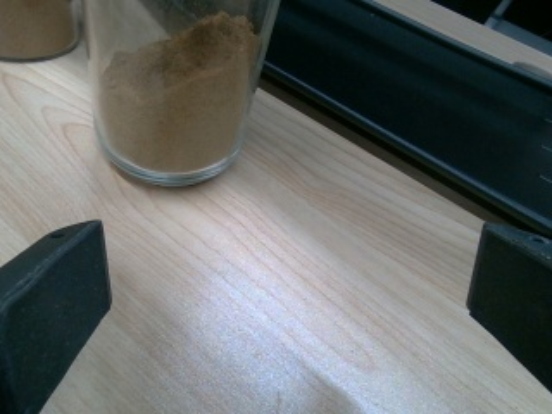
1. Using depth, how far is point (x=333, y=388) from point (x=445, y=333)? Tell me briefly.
In the real scene, point (x=333, y=388) and point (x=445, y=333) are separated by 5.6 cm, point to point.
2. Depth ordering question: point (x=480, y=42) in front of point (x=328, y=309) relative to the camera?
Nope.
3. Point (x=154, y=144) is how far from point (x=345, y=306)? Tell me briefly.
Between point (x=345, y=306) and point (x=154, y=144), the distance is 9.7 cm.
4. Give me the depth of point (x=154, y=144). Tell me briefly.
The distance from the camera to point (x=154, y=144) is 14.4 cm.
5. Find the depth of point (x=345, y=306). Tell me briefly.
Point (x=345, y=306) is at a depth of 14.5 cm.
